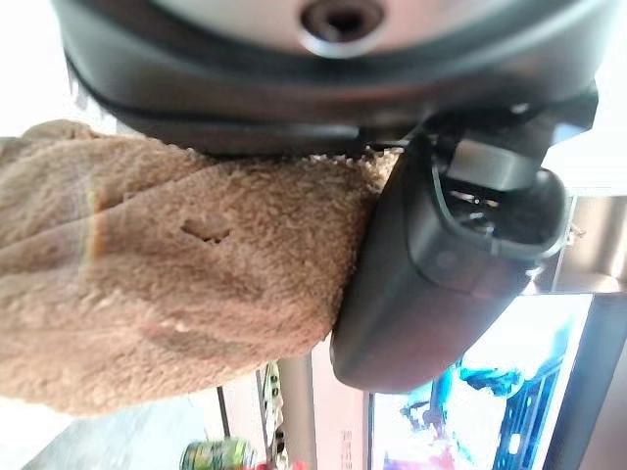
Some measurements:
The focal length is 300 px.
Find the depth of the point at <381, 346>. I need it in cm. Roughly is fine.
The z-distance from the camera to the point at <381, 346> is 8 cm.
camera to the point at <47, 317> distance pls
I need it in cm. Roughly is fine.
In camera coordinates, the point at <47, 317> has a depth of 7 cm.
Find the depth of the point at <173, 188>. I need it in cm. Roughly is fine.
Measured from the camera, the point at <173, 188> is 8 cm away.
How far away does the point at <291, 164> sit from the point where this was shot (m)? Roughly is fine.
The distance from the camera to the point at <291, 164> is 0.07 m.
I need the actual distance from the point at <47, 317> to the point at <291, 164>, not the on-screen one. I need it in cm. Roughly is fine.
The point at <47, 317> and the point at <291, 164> sit about 7 cm from each other.
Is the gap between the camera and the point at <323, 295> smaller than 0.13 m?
Yes
